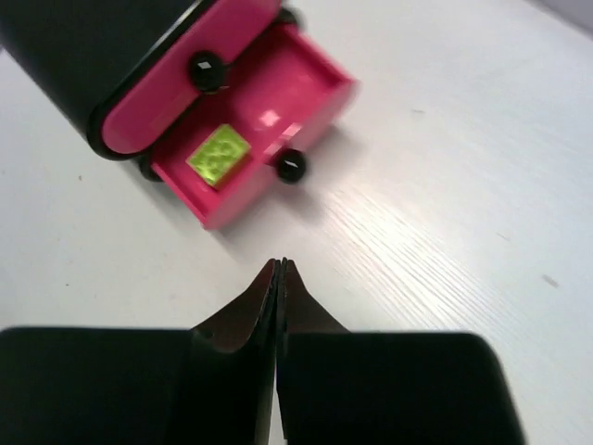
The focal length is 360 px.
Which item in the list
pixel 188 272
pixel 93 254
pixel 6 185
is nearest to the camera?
pixel 188 272

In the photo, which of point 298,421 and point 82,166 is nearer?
point 298,421

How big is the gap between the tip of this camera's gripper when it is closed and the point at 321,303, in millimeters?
230

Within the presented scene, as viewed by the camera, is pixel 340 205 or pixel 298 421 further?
pixel 340 205

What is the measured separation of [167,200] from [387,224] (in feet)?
0.827

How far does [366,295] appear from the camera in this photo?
0.362 metres

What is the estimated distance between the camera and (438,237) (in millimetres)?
358

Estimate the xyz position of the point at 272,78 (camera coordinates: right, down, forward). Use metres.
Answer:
(-0.022, -0.139, 0.337)

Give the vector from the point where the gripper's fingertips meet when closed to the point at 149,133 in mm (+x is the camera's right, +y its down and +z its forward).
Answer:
(-107, -89, 128)

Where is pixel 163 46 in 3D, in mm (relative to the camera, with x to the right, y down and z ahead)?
(-89, -120, 239)

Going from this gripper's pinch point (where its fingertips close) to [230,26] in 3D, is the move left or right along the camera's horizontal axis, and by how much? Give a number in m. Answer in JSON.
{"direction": "left", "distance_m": 0.042}

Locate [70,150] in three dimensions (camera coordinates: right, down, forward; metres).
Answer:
(-0.292, -0.100, 0.465)

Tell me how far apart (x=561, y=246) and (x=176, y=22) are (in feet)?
1.226

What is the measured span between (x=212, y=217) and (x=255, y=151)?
72 millimetres

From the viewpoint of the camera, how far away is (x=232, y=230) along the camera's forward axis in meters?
0.402

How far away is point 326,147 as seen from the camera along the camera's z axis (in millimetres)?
397

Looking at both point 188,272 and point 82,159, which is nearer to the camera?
point 188,272

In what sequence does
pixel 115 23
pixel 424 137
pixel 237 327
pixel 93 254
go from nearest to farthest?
pixel 237 327 < pixel 115 23 < pixel 424 137 < pixel 93 254

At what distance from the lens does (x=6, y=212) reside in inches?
18.41

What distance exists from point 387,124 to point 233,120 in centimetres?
16.5

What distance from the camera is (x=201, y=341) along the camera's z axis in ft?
0.136

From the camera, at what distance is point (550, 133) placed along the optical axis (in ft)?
1.164

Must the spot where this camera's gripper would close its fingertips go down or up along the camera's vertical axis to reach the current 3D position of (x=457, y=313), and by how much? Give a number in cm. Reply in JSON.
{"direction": "down", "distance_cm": 6.5}

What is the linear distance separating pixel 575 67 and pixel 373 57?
201mm

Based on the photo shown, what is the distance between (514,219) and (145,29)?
0.352 metres

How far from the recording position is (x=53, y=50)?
0.838 feet

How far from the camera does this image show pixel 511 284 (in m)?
0.338
